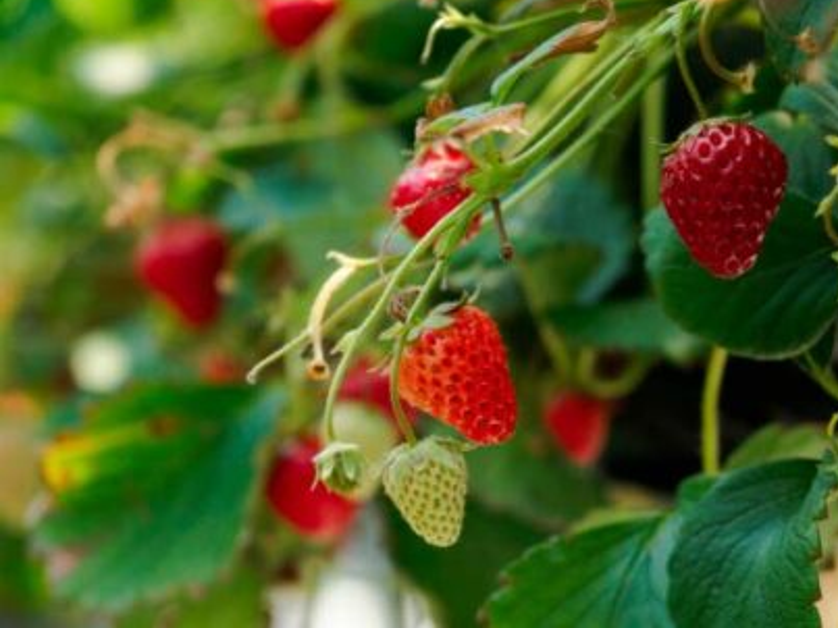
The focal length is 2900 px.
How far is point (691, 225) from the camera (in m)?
0.701
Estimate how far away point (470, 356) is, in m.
0.704
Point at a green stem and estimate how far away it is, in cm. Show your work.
Position in the image: (385, 302)
Edges: (323, 435), (475, 196)
Size in the image = sqrt((475 - 323)**2 + (435 - 196)**2) = 283 px
Actual size ~ 6.6 cm
Distance from the camera = focal length * actual size / size in the image = 2900 * 6.6 / 283 = 67.6 cm
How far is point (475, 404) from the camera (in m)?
0.707
